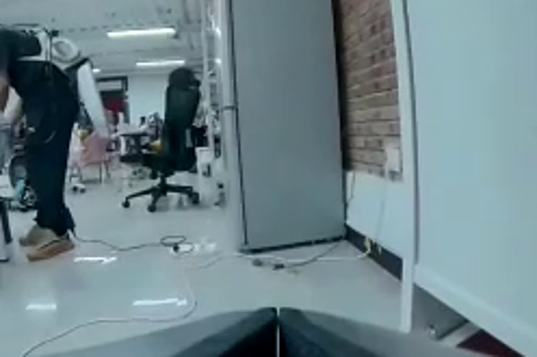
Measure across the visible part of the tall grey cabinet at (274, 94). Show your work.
Real size ≈ 57.1 cm
Opposite edges: (217, 98), (338, 90)
Apparent size = √((338 − 217)² + (98 − 90)²) = 121 px
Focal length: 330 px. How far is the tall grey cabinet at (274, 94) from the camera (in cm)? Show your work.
Distance = focal length × real size ÷ apparent size = 330 × 57.1 ÷ 121 = 155.7 cm
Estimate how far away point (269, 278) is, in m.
1.24
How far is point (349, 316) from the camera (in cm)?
91.6
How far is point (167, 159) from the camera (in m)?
2.58
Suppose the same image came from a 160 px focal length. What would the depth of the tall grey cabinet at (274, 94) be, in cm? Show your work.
Distance = focal length × real size ÷ apparent size = 160 × 57.1 ÷ 121 = 75.5 cm
